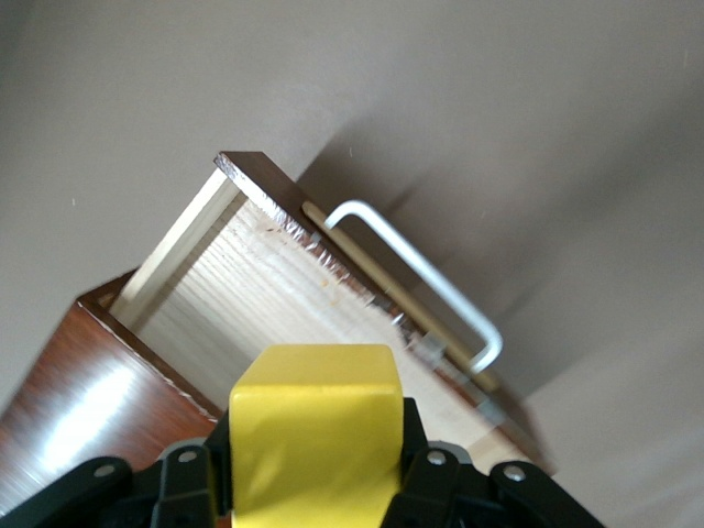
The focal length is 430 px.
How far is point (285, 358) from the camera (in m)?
0.151
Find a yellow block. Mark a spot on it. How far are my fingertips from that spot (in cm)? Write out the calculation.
Where the fingertips would meet: at (326, 420), depth ≈ 16.4 cm
Yellow block: at (316, 409), depth ≈ 11.9 cm
Ahead = object depth − fingertip depth = 11.9 − 16.4 = -4.5 cm
Right of the fingertips ≈ 0.0 cm
Down from the fingertips ≈ -1.9 cm
Straight-line distance = √(ahead² + right² + down²) = √((-4.5)² + 0.0² + (-1.9)²) = 4.9 cm
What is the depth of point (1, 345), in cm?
62.4
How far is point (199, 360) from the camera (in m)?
0.408
